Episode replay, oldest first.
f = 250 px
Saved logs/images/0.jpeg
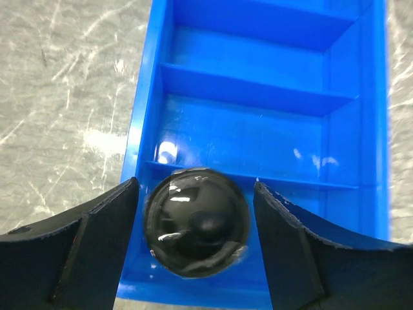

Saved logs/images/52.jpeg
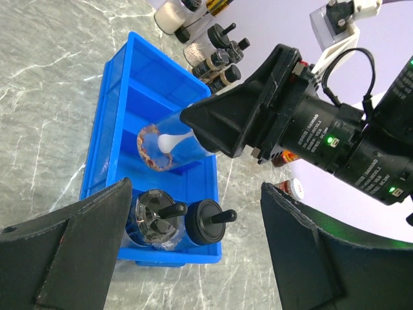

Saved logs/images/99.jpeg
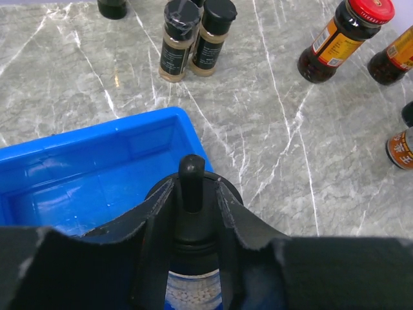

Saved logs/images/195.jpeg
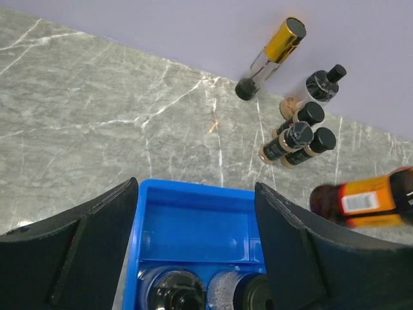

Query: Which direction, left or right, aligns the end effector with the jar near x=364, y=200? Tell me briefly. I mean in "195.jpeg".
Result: To line up with the jar near x=364, y=200, the gripper must shift right.
